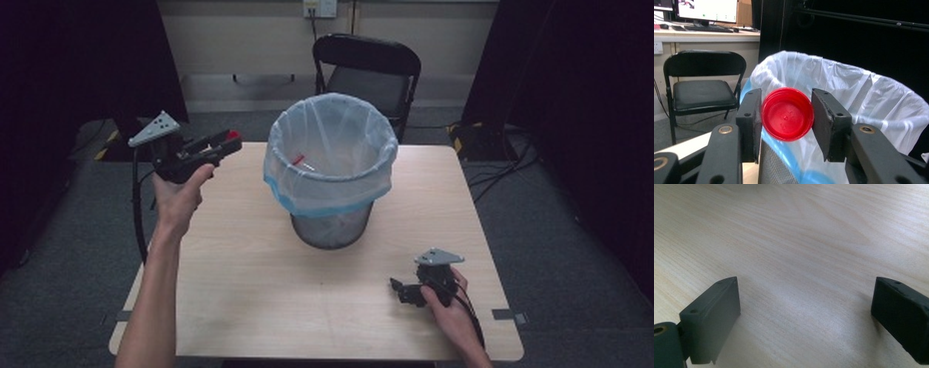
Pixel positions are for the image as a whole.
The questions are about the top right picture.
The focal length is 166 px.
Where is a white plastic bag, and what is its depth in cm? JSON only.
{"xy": [854, 87], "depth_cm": 33.2}
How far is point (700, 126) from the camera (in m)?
1.377
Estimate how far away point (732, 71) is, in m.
1.008
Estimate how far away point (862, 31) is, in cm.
112.8
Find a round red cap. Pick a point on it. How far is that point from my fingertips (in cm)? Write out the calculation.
Where the fingertips would meet: pixel (786, 101), depth ≈ 11.2 cm
Round red cap: pixel (786, 114), depth ≈ 10.8 cm
Ahead = object depth − fingertip depth = 10.8 − 11.2 = -0.4 cm
Right of the fingertips ≈ 0.0 cm
Down from the fingertips ≈ 0.8 cm
Distance = √(ahead² + right² + down²) = √((-0.4)² + 0.0² + 0.8²) = 0.9 cm
